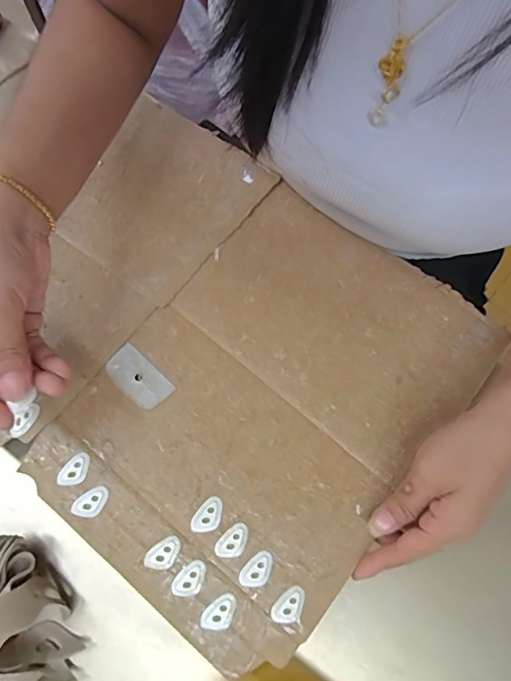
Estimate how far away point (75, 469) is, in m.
0.319
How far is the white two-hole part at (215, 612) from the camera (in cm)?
29.7
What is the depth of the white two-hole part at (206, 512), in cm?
31.5
